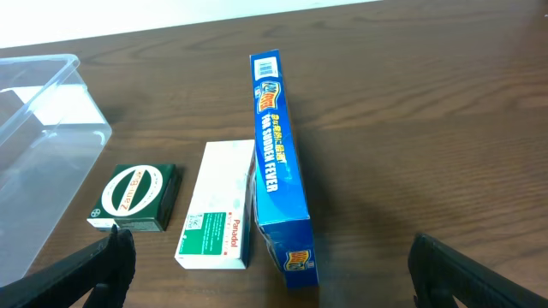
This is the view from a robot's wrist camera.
Moving forward 5.3 cm along where it's aimed, does the hand stay short of the blue box at pixel (282, 216)? Answer in JSON.

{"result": false}

How far is the white-and-green box at pixel (214, 240) from where the picture was taken, in cm? Answer in JSON.

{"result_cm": 20.9}

how far ahead along the gripper direction is the green box at pixel (134, 206)
In cm, please. Answer in JSON.

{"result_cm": 12.6}

Sideways distance, fingertips to the green box at pixel (134, 206), in cm? Answer in JSON. Positive means left.

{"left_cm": 12.0}

